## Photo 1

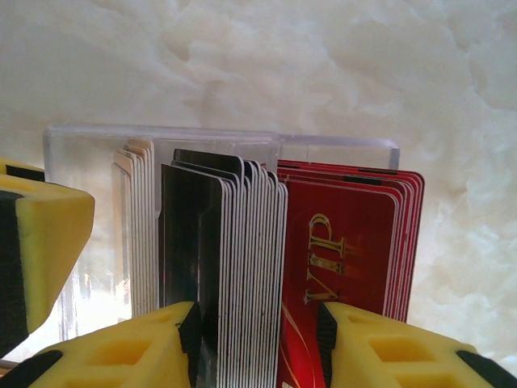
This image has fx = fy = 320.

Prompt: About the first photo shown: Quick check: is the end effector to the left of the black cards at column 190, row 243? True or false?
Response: false

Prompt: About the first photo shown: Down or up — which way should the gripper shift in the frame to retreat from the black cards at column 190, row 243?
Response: down

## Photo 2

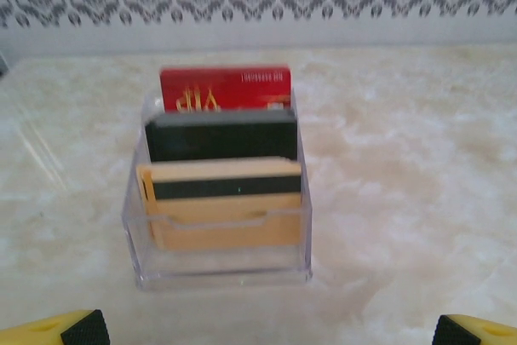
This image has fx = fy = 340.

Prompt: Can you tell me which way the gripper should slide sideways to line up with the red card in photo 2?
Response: left

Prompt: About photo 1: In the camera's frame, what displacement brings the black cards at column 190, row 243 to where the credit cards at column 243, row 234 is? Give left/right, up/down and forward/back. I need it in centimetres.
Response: right 1.6 cm, then up 0.4 cm, then back 1.0 cm

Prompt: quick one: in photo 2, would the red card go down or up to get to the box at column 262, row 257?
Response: down

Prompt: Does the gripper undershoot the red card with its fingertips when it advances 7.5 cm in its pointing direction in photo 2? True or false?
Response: true

